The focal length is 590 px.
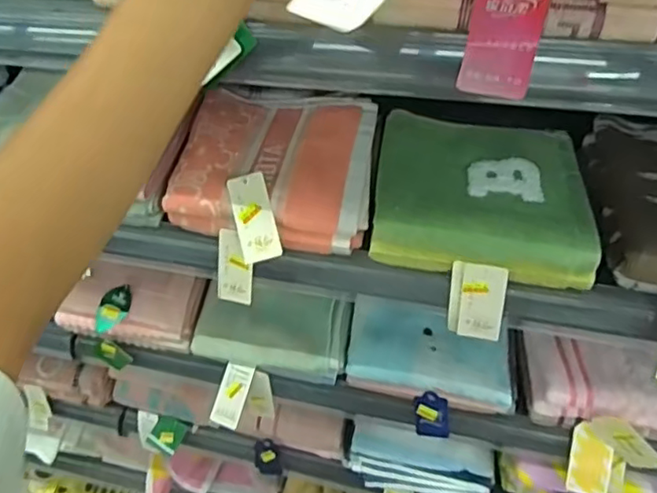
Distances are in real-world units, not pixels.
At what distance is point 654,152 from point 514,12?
0.291 m

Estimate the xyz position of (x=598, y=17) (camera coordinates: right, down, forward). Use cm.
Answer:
(15.7, -13.5, 34.6)

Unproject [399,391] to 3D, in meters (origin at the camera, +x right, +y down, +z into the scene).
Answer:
(0.080, 0.167, 0.733)

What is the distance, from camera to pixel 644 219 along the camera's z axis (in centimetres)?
51.4

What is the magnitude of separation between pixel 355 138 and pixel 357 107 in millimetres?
55

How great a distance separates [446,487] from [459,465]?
50mm

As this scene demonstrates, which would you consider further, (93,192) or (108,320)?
(108,320)

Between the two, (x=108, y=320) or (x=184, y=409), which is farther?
(x=184, y=409)

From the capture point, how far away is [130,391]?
3.188 ft

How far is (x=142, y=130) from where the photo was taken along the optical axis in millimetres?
279

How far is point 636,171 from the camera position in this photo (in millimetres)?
552

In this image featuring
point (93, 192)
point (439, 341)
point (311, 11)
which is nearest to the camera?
point (311, 11)

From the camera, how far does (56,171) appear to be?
0.852ft

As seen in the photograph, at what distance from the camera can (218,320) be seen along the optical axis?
765mm

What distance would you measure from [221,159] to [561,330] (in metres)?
0.429

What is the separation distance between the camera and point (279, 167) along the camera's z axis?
56.7cm

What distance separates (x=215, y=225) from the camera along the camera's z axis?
56.2 cm

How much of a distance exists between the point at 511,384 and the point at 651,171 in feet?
0.991

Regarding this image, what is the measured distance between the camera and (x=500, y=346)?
737mm

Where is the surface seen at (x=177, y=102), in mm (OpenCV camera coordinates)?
(-77, -73, 286)

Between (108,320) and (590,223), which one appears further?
(108,320)

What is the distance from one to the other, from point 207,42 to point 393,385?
21.34 inches

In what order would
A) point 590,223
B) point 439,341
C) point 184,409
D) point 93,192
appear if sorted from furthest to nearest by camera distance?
point 184,409
point 439,341
point 590,223
point 93,192
